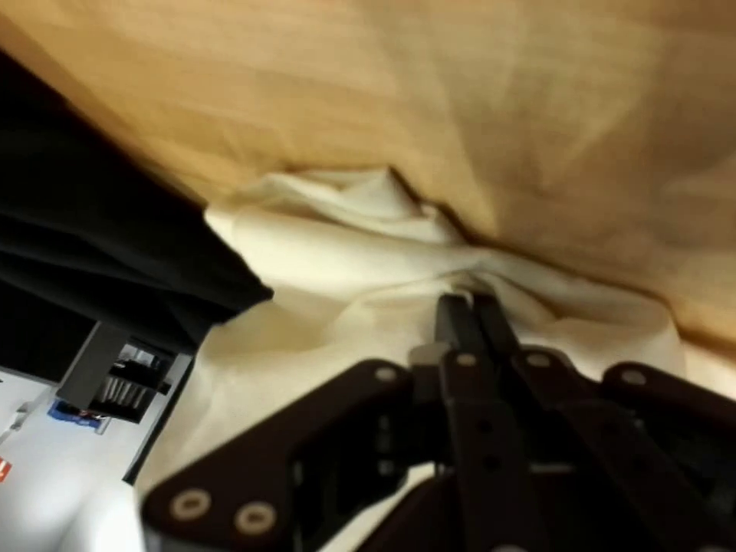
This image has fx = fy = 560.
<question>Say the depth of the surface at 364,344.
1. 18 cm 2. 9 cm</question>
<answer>1. 18 cm</answer>
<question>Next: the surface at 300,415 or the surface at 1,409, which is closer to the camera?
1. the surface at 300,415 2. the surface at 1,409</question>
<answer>1. the surface at 300,415</answer>
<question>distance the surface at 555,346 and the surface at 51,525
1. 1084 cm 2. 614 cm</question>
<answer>2. 614 cm</answer>
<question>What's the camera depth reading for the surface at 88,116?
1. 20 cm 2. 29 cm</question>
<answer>1. 20 cm</answer>
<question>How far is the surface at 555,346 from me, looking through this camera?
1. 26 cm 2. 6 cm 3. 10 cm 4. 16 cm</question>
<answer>4. 16 cm</answer>
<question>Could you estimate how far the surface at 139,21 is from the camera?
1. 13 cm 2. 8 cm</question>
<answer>1. 13 cm</answer>
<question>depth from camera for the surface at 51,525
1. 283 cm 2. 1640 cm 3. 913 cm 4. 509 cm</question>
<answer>4. 509 cm</answer>
